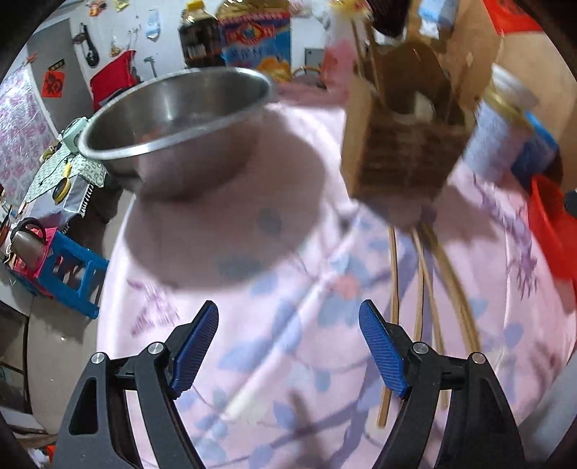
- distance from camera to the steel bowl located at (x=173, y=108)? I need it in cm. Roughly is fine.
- Roughly 30 cm.
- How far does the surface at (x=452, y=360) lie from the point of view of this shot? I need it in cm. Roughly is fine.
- 6 cm, roughly.
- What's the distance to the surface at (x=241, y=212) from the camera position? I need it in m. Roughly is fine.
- I'd say 0.25 m.
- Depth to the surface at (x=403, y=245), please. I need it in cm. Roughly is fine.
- Approximately 23 cm.
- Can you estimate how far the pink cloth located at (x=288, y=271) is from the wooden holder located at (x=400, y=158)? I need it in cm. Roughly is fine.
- About 17 cm.
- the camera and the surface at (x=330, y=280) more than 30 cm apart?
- no
